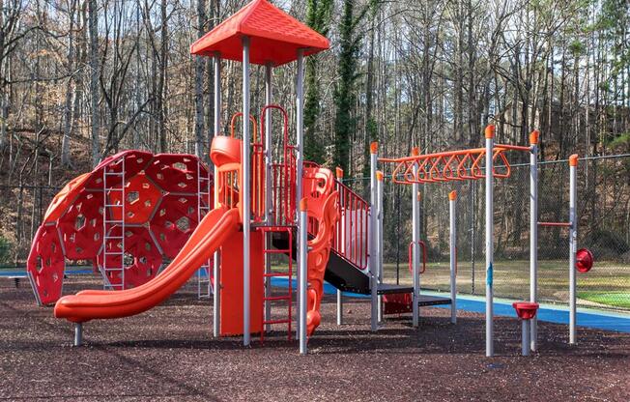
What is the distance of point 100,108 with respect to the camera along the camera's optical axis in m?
38.8

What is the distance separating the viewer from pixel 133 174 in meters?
14.2

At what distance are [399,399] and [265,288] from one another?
181 inches

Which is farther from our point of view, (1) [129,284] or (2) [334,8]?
(2) [334,8]

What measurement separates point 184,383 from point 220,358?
1.38 m

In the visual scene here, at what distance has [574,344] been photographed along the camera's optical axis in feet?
28.3

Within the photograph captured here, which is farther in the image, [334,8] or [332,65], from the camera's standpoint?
[332,65]

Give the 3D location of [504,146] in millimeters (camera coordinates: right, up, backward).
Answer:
(2340, 673, -8305)

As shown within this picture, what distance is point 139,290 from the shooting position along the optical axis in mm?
8758

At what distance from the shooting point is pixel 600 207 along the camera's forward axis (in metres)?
27.2

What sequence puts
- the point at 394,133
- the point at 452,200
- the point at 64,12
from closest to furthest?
the point at 452,200 → the point at 64,12 → the point at 394,133

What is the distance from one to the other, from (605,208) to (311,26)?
1376 cm

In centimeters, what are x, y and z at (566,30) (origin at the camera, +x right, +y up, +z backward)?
(1284, 870, -3438)

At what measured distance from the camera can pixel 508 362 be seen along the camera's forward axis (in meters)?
7.49

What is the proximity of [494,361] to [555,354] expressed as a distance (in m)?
0.99

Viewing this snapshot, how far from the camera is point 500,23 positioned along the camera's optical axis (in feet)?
105

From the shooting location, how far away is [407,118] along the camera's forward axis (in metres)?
43.1

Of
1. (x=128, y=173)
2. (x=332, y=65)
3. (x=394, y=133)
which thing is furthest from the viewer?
(x=394, y=133)

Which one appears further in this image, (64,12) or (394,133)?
(394,133)

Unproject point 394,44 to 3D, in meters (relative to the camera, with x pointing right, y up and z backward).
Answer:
(4.78, 9.36, -40.41)

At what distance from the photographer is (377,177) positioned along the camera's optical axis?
9.84 metres

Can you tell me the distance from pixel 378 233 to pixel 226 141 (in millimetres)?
2570

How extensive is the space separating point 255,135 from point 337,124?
1766cm
